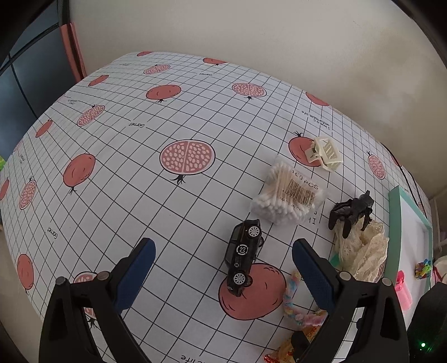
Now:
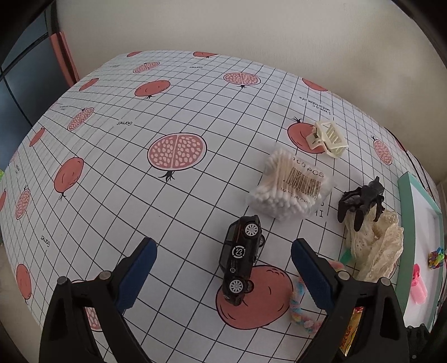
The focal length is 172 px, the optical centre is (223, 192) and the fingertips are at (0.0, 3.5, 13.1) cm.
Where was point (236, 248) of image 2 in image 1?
[240, 246]
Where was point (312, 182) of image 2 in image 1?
[307, 193]
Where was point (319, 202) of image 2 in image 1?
[312, 211]
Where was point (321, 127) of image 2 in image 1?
[319, 142]
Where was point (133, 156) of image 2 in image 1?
[146, 158]
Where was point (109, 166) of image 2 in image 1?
[122, 166]
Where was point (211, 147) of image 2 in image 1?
[219, 155]
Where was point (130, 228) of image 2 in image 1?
[142, 225]
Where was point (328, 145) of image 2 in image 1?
[324, 160]
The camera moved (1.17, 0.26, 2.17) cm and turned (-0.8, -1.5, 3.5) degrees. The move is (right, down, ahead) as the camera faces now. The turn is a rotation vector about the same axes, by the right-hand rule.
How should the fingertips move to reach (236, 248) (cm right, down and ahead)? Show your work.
In image 1: (240, 246)
Lens distortion: small
Corrected for the turn = (240, 246) rotated by (0.8, 1.5, -3.5) degrees = (248, 242)
Disparity in x = 248 - 236 = 12 px
Pixels from centre = 248 - 223 = 25 px
Depth = (focal length * move right - pixels from centre * move ahead) / disparity = (172 * 1.17 - 25 * 2.17) / 12 = (201.24 - 54.25) / 12 = 146.99 / 12 = 12.2 cm
Right of the camera = (x - centre x) * depth / focal length = (236 - 223) * 12.2 / 172 = 0.9 cm
Down from the camera = (y - centre y) * depth / focal length = (248 - 192) * 12.2 / 172 = 4.0 cm
From the fingertips = (right, down, depth) - fingertips = (0.9, 4.0, 12.2) - (0.0, 3.5, 13.1) = (0.9, 0.5, -0.9) cm
Between the fingers? yes
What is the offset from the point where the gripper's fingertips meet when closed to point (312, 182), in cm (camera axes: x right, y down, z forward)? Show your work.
In image 1: (307, 193)
Lens distortion: too large to triangulate
Estimated depth ~ 14.7 cm
Right of the camera ~ 8.5 cm
Down from the camera ~ -0.9 cm
From the fingertips = (right, down, depth) - fingertips = (8.5, -0.9, 14.7) - (0.0, 3.5, 13.1) = (8.5, -4.4, 1.6) cm
Between the fingers? no
